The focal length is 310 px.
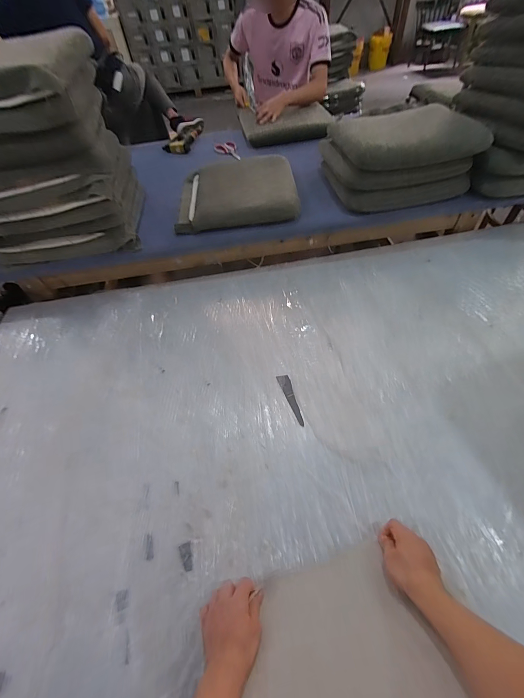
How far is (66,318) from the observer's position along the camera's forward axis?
3.553 feet

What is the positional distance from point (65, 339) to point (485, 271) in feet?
4.659

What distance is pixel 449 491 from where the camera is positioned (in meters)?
0.655

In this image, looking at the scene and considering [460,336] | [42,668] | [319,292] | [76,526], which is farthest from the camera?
[319,292]

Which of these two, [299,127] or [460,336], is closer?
[460,336]

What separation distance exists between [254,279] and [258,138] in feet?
2.673

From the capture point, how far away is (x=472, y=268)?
41.16 inches

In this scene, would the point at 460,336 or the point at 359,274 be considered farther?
the point at 359,274

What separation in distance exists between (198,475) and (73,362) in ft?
1.787

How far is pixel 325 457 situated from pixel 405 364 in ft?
1.180

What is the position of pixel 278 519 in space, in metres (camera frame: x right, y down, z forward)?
(0.036, 0.368, 0.660)

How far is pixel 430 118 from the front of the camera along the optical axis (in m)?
1.038

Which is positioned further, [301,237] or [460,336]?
[301,237]

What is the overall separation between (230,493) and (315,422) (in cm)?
26.4

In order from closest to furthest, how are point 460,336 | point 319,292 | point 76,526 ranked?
point 76,526, point 460,336, point 319,292

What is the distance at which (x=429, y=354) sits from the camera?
873 mm

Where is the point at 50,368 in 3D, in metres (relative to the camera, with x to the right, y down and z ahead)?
(-0.647, 0.059, 0.938)

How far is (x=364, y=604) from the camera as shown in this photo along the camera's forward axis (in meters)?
0.508

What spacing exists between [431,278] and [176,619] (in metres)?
1.135

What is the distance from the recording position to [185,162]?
143.2cm

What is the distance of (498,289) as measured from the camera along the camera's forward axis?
0.992 metres

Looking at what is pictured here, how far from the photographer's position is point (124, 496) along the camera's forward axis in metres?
0.704

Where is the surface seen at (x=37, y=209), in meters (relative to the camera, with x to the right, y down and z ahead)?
(-0.659, -0.410, 0.900)
